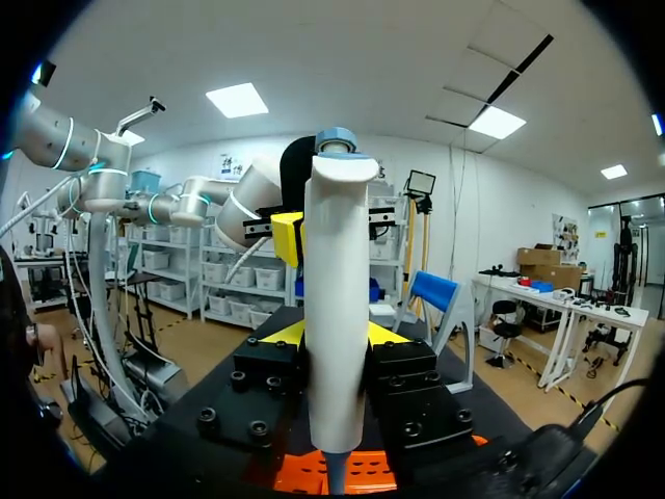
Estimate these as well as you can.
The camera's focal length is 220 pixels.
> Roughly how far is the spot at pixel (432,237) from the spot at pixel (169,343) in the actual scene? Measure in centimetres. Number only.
333
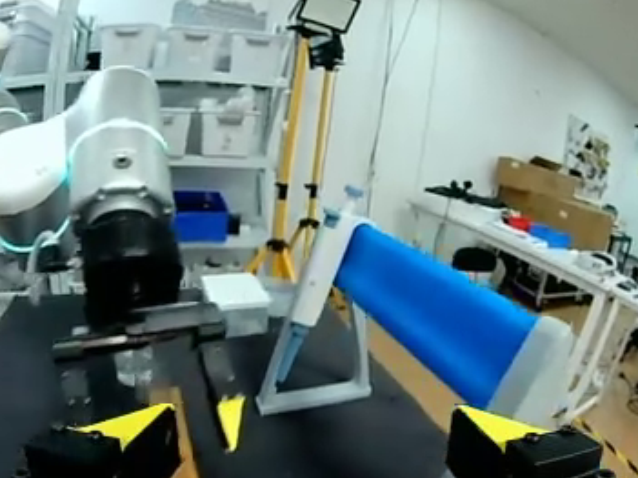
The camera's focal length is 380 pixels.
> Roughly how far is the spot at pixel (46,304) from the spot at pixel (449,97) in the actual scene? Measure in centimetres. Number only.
301
